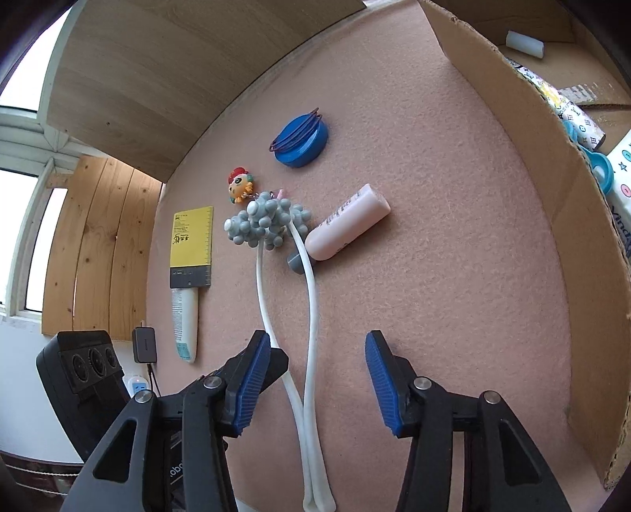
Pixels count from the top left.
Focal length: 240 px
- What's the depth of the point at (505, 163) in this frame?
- 9.0 cm.
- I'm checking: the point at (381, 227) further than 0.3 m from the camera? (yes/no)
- No.
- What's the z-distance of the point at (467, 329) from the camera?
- 9.8 cm.
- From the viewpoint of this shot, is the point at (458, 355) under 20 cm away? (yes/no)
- Yes.
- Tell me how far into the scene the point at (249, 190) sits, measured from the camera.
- 20.4 cm.
